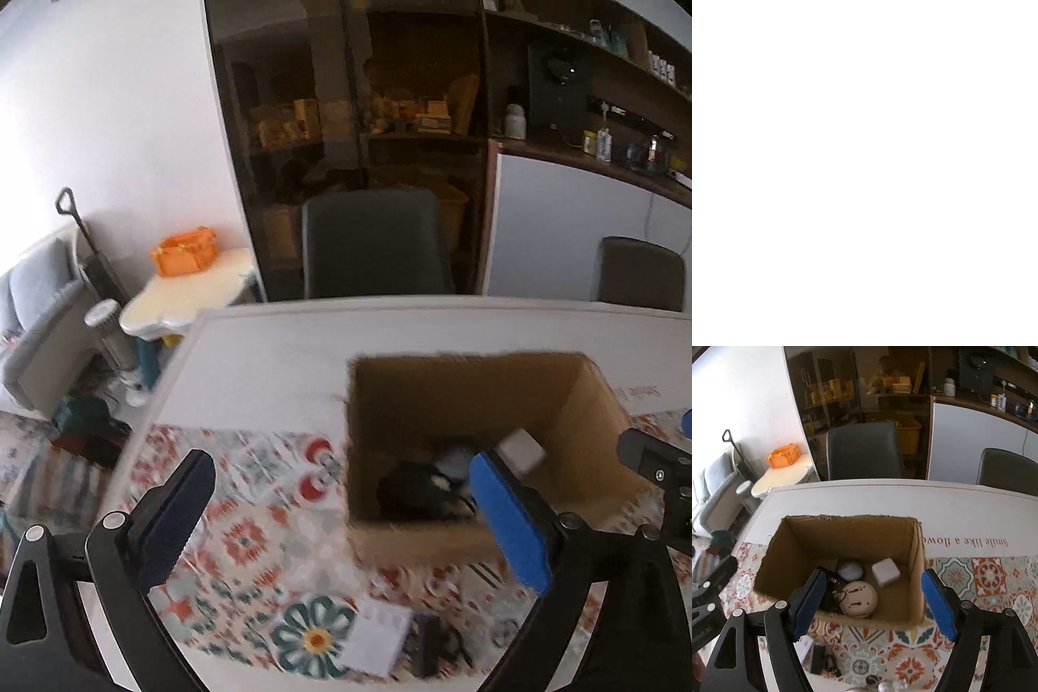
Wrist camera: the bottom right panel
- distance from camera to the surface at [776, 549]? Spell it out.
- twenty-five centimetres
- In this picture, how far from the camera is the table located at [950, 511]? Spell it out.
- forty-three centimetres
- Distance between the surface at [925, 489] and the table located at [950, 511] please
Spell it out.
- eleven centimetres
